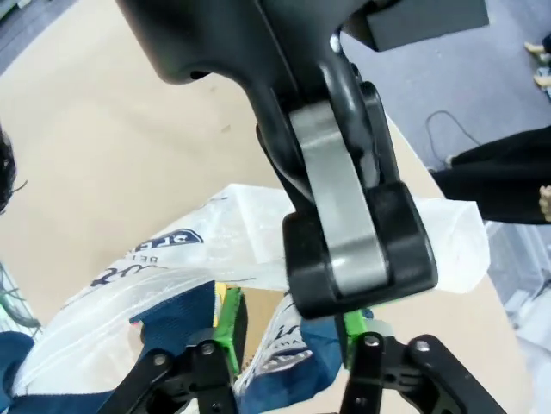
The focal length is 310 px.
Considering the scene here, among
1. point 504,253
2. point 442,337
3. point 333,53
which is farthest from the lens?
point 504,253

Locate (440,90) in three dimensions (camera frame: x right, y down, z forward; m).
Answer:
(0.794, -0.609, 1.325)

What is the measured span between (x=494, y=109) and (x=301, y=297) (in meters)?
1.81

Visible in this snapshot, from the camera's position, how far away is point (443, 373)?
7.7cm

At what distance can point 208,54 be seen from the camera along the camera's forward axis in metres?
0.06

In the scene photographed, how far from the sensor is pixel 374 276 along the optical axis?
0.07 metres

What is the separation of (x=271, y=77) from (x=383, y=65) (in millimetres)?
1497

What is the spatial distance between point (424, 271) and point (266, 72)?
0.06m

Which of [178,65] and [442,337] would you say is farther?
[442,337]

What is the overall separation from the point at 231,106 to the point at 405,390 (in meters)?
0.38

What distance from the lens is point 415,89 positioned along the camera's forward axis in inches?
51.75

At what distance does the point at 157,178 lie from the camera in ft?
1.25

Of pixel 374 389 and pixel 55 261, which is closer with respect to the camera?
pixel 374 389

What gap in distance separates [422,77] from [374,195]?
156.4cm

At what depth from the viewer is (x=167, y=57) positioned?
6.4 cm

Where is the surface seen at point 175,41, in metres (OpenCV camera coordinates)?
(-0.024, -0.039, 0.060)

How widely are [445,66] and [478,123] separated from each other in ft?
1.11

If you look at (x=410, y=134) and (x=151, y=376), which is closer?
(x=151, y=376)

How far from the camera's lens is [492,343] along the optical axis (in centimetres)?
33.7

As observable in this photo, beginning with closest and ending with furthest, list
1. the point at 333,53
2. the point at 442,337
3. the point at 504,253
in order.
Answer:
the point at 333,53
the point at 442,337
the point at 504,253

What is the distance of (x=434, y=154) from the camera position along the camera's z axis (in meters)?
1.30

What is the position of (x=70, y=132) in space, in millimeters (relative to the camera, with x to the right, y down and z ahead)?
(-304, -117, 372)

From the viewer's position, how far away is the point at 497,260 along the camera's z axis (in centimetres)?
122.6
